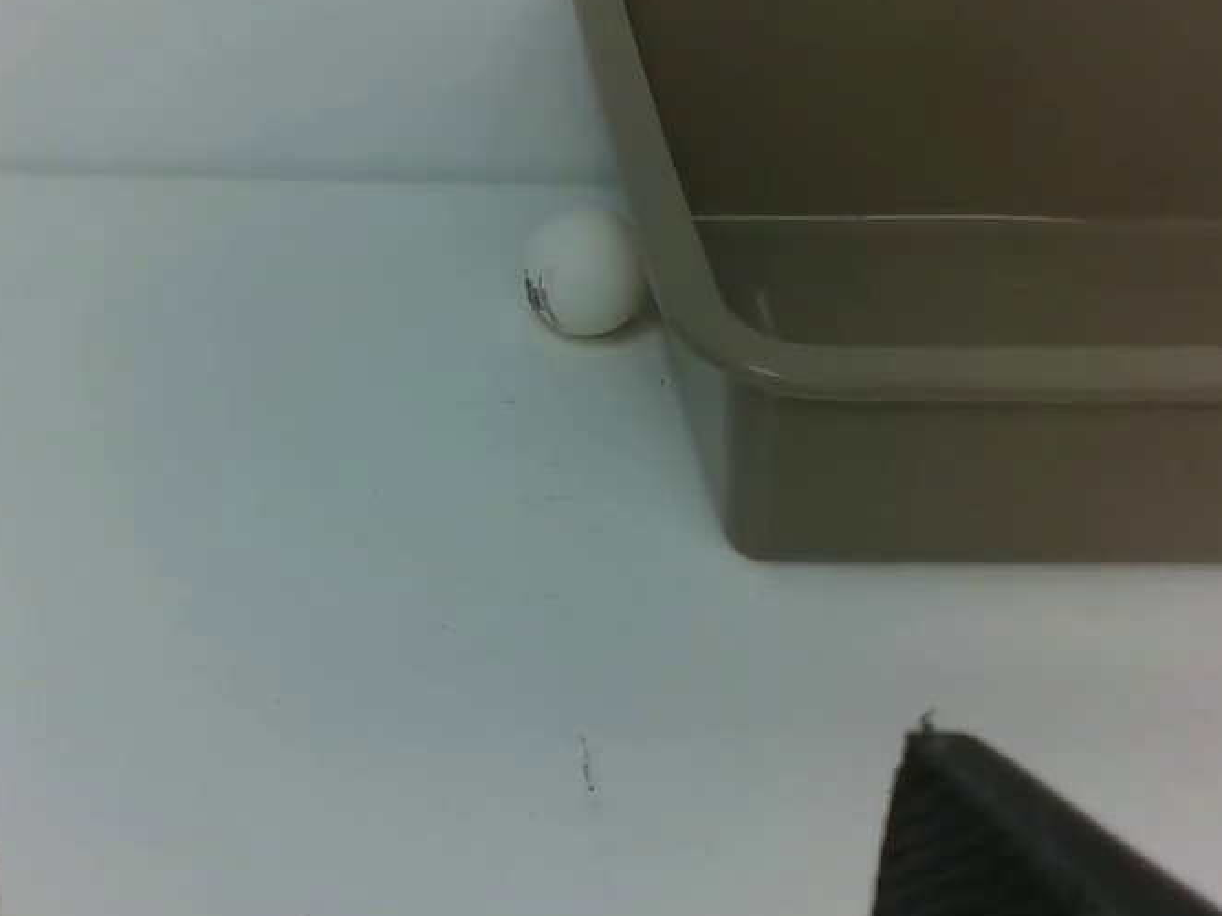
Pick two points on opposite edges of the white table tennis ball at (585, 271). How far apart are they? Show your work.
Real size ≈ 4.0 cm
Edge pixels: (585, 207), (585, 336)
Size in the image = 336 - 207 = 129 px
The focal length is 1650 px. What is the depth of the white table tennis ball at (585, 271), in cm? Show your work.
Distance = focal length × real size / size in the image = 1650 × 4.0 / 129 = 51.2 cm
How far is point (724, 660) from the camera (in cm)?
42.6
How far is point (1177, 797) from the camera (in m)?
0.401
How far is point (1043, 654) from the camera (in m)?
0.434
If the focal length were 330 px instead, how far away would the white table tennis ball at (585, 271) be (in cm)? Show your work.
Distance = focal length × real size / size in the image = 330 × 4.0 / 129 = 10.2 cm
